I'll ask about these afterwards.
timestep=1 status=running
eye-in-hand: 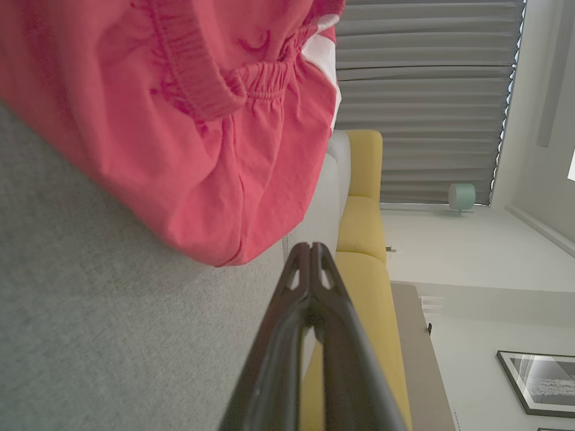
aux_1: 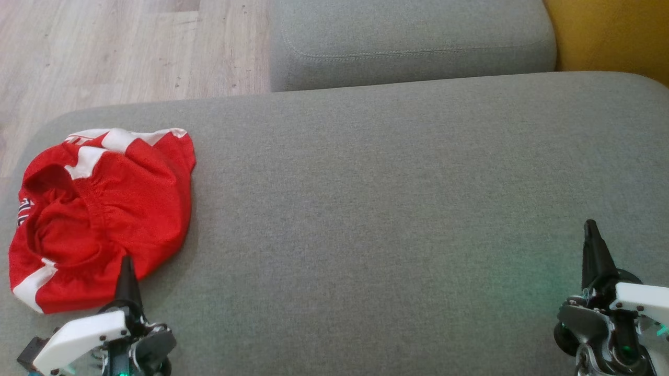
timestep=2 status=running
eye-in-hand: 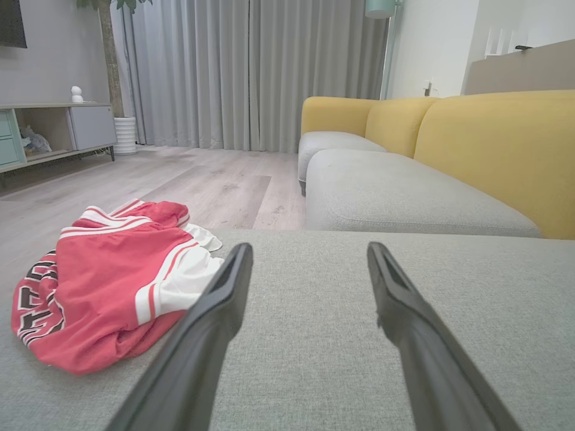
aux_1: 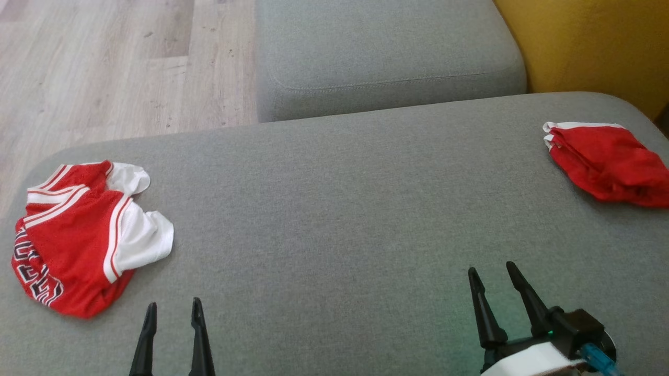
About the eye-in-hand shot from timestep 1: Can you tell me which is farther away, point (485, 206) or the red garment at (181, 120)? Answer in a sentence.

Of point (485, 206) and the red garment at (181, 120), the one farther from the camera is point (485, 206).

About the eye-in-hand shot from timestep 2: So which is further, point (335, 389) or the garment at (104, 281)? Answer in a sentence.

Of point (335, 389) and the garment at (104, 281), the more distant from the viewpoint is the garment at (104, 281).

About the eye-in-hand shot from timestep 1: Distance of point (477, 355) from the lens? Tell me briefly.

The scene depth at point (477, 355) is 1.62 meters.

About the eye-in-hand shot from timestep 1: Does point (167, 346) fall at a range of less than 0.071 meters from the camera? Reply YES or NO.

NO

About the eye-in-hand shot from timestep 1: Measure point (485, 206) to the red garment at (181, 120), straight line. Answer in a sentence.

In the real scene, point (485, 206) and the red garment at (181, 120) are separated by 4.11 meters, point to point.

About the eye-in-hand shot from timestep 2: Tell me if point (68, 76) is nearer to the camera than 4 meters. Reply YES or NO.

YES

